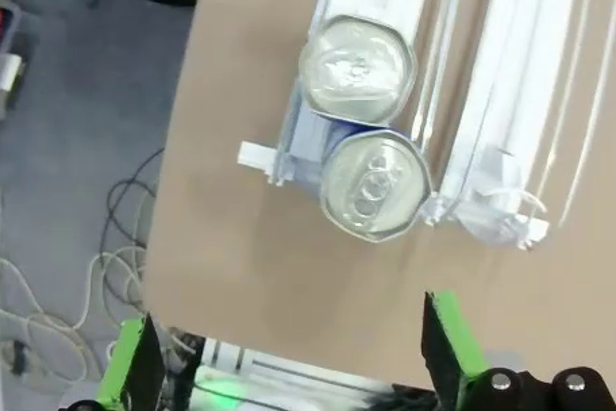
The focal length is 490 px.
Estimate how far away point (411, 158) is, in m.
0.22
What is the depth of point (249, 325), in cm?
39.6
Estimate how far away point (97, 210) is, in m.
1.38
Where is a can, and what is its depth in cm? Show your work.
Location: (355, 65)
Opposite edges: (300, 58), (412, 80)
Size in the image = sqrt((412 - 300)^2 + (80 - 58)^2) = 114 px
Physical size: about 5.1 cm
Distance from the camera = focal length * physical size / size in the image = 490 * 5.1 / 114 = 21.9 cm
